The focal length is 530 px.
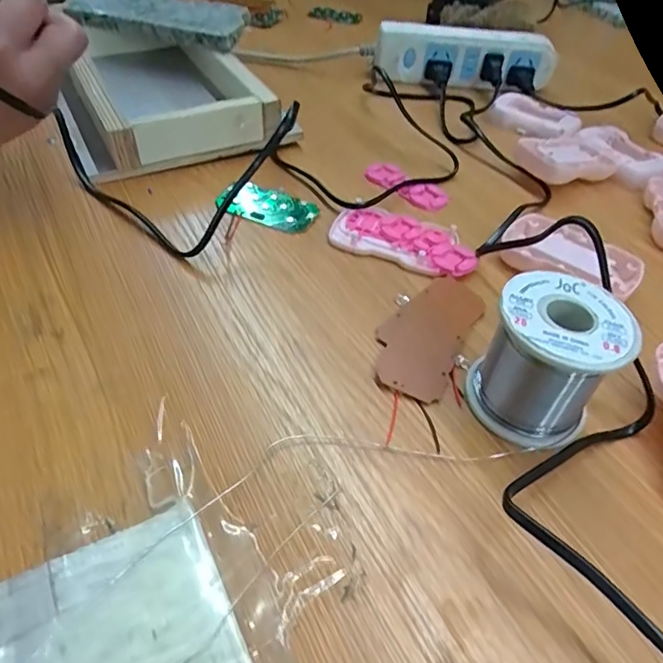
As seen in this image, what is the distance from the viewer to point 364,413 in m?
0.273

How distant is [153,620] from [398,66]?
23.01 inches

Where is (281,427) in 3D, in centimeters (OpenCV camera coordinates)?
(-2.5, 4.8, 26.4)

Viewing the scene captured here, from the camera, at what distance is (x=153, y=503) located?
230 millimetres

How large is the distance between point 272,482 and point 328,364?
7.9 centimetres

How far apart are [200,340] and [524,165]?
318 millimetres

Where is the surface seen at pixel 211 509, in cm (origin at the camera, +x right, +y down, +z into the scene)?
(-5.1, 7.6, 22.7)

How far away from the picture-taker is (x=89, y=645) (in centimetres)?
18.7

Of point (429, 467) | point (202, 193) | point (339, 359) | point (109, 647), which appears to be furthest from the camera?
point (202, 193)

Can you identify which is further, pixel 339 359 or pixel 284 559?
pixel 339 359

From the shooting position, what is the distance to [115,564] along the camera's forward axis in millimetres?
208

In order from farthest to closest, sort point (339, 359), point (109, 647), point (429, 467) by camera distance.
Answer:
point (339, 359), point (429, 467), point (109, 647)

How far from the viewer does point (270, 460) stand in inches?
9.84

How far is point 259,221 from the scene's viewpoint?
0.392 m

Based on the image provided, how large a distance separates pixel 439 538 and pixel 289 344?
13.2 centimetres

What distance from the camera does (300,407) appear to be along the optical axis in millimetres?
274

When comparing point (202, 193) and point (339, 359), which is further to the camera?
point (202, 193)

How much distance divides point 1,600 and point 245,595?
8.9cm

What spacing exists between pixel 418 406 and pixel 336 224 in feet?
0.546

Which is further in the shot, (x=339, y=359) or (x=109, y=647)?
(x=339, y=359)

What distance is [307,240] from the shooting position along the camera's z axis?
381 millimetres

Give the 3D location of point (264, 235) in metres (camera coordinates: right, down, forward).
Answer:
(-0.049, -0.070, 0.385)

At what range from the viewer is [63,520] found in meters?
0.221
